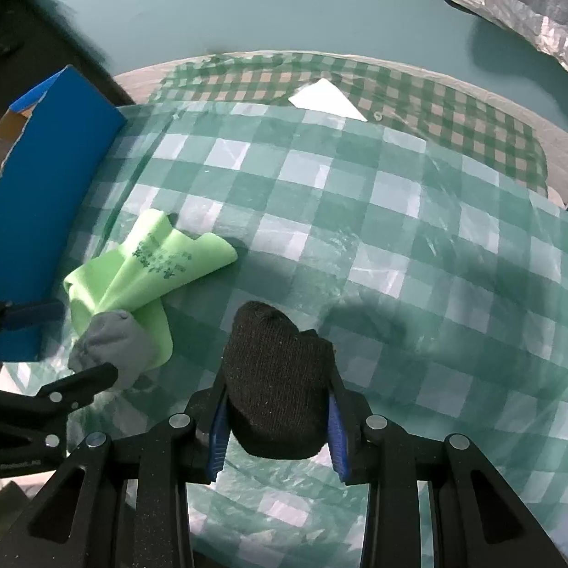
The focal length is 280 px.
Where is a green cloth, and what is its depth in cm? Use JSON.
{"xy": [474, 309], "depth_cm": 15.7}
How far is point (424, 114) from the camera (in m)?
0.514
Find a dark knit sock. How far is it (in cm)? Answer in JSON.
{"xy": [278, 368], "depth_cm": 9.2}
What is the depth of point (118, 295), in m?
0.180
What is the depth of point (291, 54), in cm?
56.9
